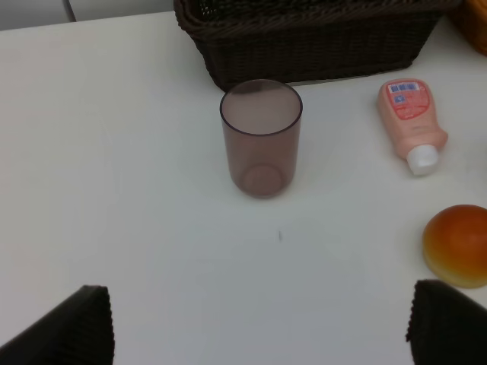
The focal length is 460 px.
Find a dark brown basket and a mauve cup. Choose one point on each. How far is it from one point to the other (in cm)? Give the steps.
Dark brown basket: pixel (284, 41), depth ≈ 46.8 cm
Mauve cup: pixel (261, 110), depth ≈ 41.0 cm
Difference across the image ≈ 8.3 cm
Depth difference = 46.8 - 41.0 = 5.8 cm
Total distance = √(difference across the image² + depth difference²) = √(8.3² + 5.8²) = 10.1 cm
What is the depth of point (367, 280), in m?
0.382
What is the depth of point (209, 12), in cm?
57.0
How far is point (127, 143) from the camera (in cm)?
48.4
